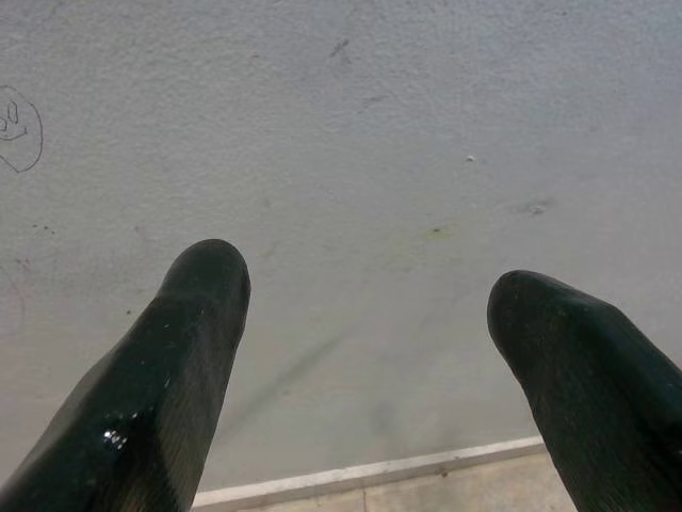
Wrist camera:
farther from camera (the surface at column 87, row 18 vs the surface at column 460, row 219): the surface at column 460, row 219
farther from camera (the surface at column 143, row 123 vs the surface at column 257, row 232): the surface at column 257, row 232
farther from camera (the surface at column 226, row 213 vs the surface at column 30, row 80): the surface at column 226, row 213
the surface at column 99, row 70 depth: 176 mm
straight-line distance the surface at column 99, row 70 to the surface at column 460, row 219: 223 mm
